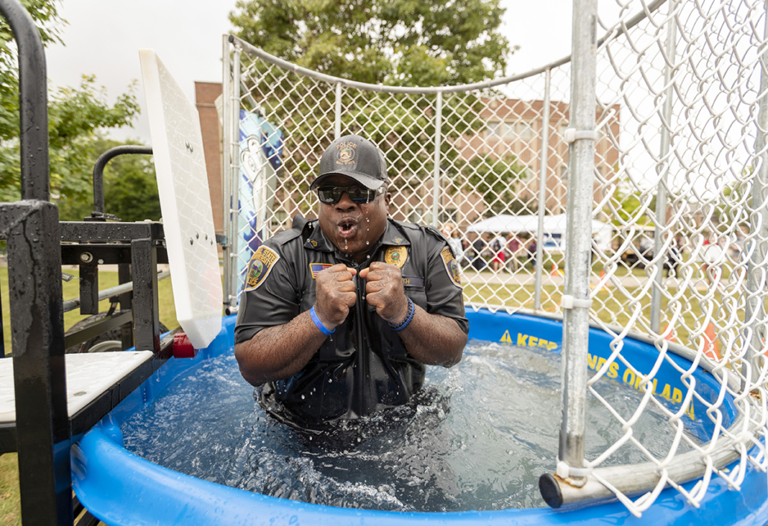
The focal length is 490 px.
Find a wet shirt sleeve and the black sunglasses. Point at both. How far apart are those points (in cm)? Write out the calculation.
Wet shirt sleeve: pixel (267, 293), depth ≈ 101.9 cm
Black sunglasses: pixel (350, 191), depth ≈ 102.9 cm
Gap across the image ≈ 27.5 cm
Depth gap = 102.9 − 101.9 = 1.0 cm
Distance = √(gap across the image² + depth gap²) = √(27.5² + 1.0²) = 27.5 cm
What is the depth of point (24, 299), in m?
0.62
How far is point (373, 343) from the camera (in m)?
1.09
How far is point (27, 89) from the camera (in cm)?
61.7
